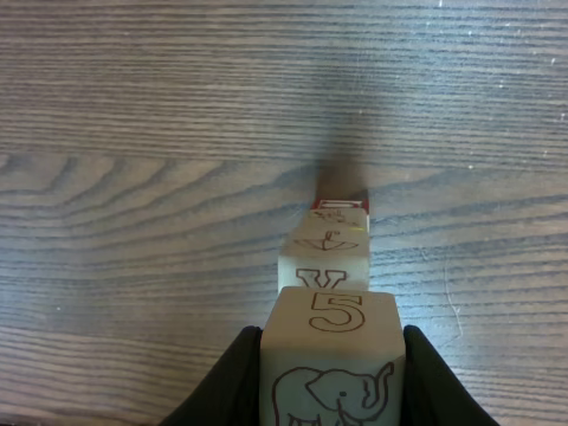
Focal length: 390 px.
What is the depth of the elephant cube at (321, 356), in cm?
8.2
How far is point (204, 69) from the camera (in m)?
0.20
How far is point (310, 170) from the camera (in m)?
0.21
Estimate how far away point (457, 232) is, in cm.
20.8
